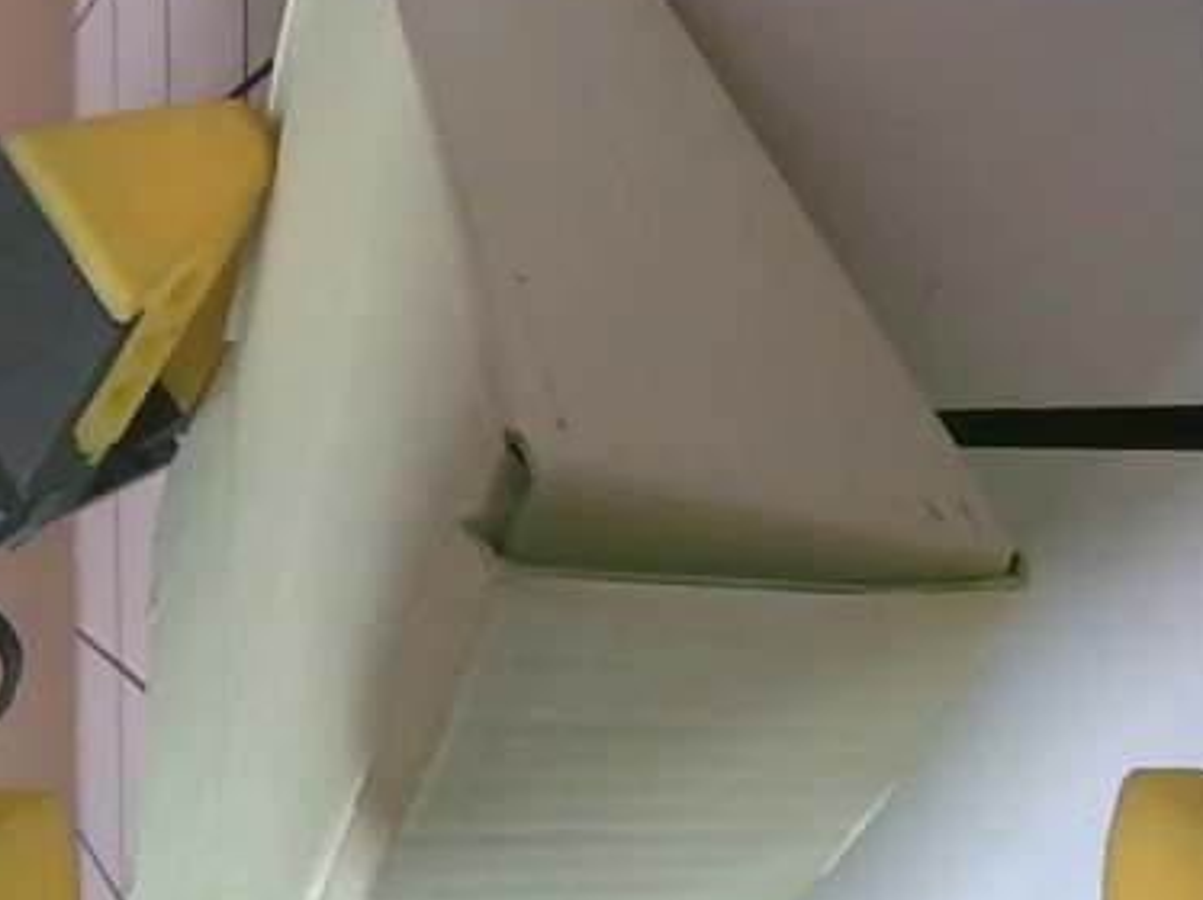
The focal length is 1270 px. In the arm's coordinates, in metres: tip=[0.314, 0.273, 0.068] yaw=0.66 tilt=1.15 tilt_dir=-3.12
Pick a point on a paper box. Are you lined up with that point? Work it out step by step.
Paper box: at (496, 335)
Going straight down, the gripper lands at: (583, 848)
Offset right in the picture ≈ 0.005 m, after correcting for the viewing angle (in raw pixels, the point is left of the landing spot)
Offset up in the picture ≈ 0.037 m
Picture right, in the arm's axes = (cos(yaw), sin(yaw)) = (cos(0.66), sin(0.66)) = (0.790, 0.613)
Picture up, in the arm's axes = (-sin(yaw), cos(yaw)) = (-0.613, 0.790)
Move = offset right * picture right + offset up * picture up = 0.005 * (0.790, 0.613) + 0.037 * (-0.613, 0.790) = (-0.019, 0.032) m
Target = tip + move = (0.314, 0.273) + (-0.019, 0.032) = (0.295, 0.305) m
Distance to move = sqrt((-0.019)^2 + 0.032^2) = 0.037 m
Lined up (within 0.02 m)? 0.037 >= 0.02, so no
